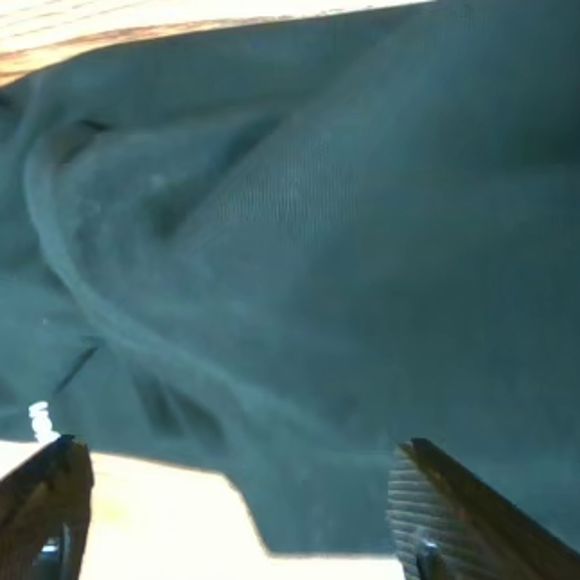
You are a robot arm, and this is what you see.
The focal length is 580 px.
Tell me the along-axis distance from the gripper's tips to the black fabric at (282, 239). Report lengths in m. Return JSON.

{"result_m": 0.086}

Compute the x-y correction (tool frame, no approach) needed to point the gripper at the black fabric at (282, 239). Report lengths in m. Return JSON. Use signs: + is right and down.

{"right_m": 0.012, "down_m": -0.004}

